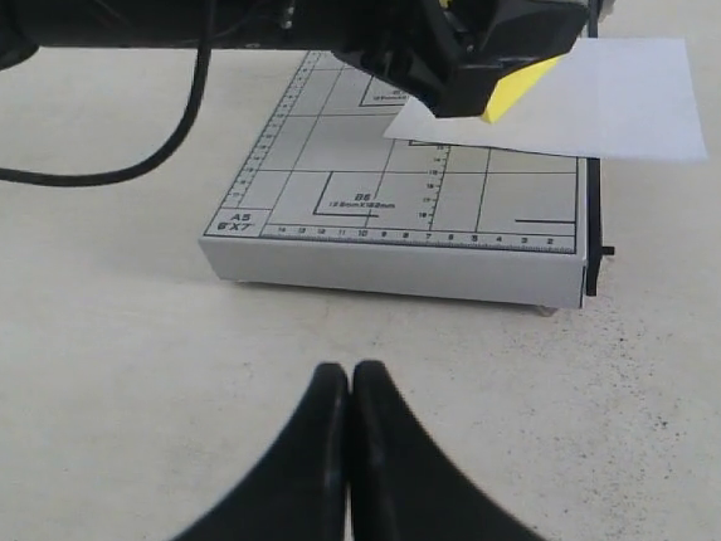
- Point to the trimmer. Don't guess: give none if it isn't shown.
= (393, 217)
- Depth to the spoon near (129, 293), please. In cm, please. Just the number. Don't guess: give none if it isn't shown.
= none
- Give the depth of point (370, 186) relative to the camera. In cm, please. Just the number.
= 30.2
